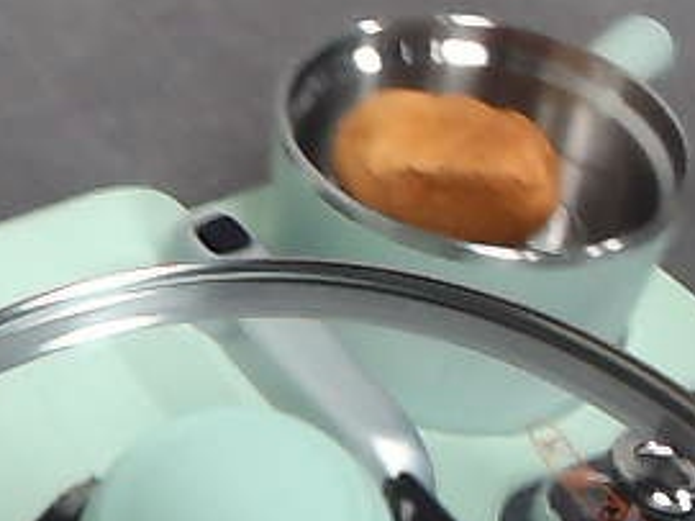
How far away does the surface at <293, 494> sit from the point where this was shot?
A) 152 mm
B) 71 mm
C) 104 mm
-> C
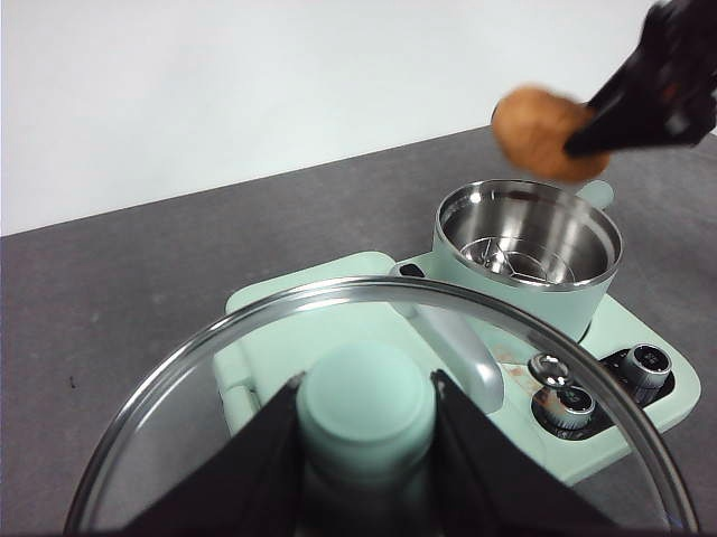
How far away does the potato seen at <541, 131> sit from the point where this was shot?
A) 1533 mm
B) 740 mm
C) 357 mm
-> C
